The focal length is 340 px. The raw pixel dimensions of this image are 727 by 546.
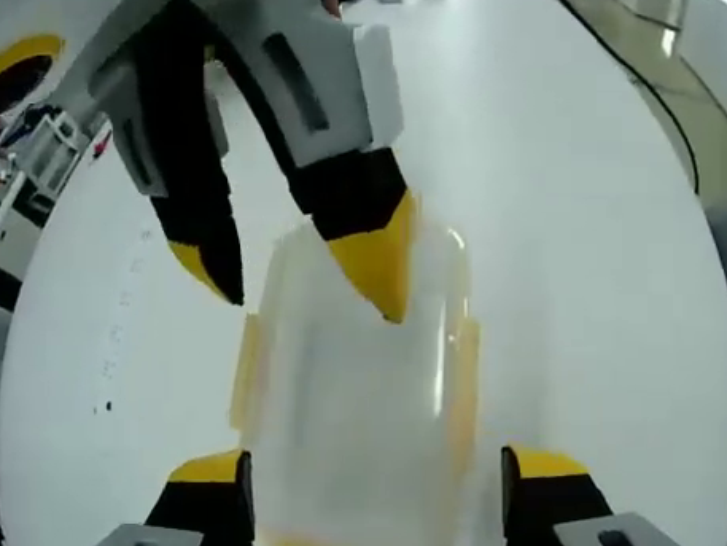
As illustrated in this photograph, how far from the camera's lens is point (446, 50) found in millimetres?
373

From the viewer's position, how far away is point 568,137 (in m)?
0.26

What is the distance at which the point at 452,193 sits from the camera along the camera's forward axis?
266mm

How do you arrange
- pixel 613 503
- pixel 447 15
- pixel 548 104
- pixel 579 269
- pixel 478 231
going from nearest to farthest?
pixel 613 503, pixel 579 269, pixel 478 231, pixel 548 104, pixel 447 15

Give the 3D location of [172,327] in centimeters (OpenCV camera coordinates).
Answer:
(-18.6, 4.9, 28.8)

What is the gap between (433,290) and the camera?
0.23 m

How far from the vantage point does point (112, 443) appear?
9.94 inches

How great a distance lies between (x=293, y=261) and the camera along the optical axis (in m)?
0.28

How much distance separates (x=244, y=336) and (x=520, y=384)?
0.21 m

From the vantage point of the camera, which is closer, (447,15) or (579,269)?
(579,269)

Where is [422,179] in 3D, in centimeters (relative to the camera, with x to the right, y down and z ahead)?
(5.0, -8.1, 28.1)

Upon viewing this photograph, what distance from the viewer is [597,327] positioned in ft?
0.62

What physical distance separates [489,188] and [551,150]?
0.264 ft

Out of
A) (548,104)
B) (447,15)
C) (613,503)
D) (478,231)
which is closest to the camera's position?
(613,503)

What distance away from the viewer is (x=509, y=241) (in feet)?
0.77

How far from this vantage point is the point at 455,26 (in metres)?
0.41

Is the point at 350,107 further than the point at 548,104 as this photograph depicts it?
No

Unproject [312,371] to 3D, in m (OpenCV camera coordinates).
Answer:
(-0.037, 0.070, 0.231)

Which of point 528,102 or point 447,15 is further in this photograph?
point 447,15

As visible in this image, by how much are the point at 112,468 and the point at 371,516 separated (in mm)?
288

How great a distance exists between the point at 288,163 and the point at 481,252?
7.47 inches

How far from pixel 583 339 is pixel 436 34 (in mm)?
456

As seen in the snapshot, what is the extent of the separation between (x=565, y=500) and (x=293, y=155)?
0.374 feet
